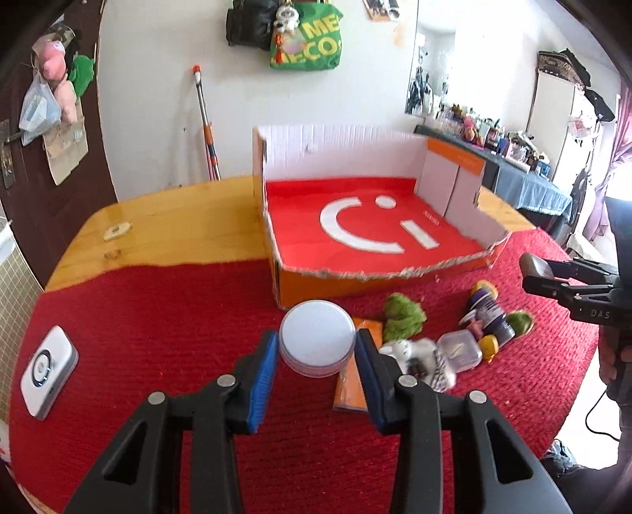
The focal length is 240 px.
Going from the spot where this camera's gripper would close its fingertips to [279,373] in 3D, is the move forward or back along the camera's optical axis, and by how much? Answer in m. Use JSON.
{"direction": "forward", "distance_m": 0.025}

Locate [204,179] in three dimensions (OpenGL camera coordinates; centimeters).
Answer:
(-62.5, 52.6, -117.0)

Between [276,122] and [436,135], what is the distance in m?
0.852

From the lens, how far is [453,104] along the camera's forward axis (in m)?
1.071

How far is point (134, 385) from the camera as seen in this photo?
0.426 feet

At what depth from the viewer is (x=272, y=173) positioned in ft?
1.014

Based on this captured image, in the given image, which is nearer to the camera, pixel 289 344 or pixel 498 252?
pixel 289 344

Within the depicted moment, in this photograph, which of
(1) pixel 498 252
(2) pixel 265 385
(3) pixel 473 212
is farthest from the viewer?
(3) pixel 473 212

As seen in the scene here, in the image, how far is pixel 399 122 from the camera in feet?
3.806

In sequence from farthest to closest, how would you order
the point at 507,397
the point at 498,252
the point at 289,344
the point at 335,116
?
the point at 335,116 → the point at 498,252 → the point at 507,397 → the point at 289,344

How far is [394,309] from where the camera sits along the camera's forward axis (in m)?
0.177

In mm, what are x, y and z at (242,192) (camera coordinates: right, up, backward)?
(-121, 133, -365)

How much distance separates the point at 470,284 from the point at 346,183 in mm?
228

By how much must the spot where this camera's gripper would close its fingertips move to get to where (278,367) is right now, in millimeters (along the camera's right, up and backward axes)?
(-27, -30, -29)

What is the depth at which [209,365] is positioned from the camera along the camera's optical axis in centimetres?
15.3

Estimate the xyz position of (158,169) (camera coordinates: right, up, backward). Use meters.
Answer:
(-0.880, 0.582, -1.041)

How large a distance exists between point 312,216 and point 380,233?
0.089 metres

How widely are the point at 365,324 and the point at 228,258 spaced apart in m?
0.155

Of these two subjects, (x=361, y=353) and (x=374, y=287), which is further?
(x=374, y=287)

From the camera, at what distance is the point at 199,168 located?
1116mm

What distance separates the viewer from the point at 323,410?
0.454 feet

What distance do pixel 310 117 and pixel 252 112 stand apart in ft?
0.973

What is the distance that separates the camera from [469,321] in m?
0.190

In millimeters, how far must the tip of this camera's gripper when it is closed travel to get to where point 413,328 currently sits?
82

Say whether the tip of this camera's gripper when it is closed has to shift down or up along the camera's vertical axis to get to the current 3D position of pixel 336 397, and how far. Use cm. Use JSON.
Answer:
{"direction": "down", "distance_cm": 4.3}

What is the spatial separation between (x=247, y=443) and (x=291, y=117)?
1302 mm

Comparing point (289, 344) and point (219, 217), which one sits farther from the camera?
point (219, 217)
